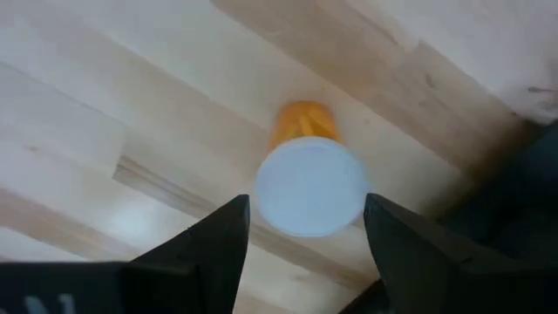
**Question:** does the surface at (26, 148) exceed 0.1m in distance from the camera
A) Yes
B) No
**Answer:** A

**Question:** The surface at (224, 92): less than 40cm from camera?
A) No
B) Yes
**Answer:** B

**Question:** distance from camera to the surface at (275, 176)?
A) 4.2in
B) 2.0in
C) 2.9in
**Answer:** A

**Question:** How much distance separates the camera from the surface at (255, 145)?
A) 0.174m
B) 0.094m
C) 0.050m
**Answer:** A

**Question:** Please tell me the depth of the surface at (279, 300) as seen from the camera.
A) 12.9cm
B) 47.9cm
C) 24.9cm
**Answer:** C

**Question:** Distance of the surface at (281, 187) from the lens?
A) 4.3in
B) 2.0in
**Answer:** A

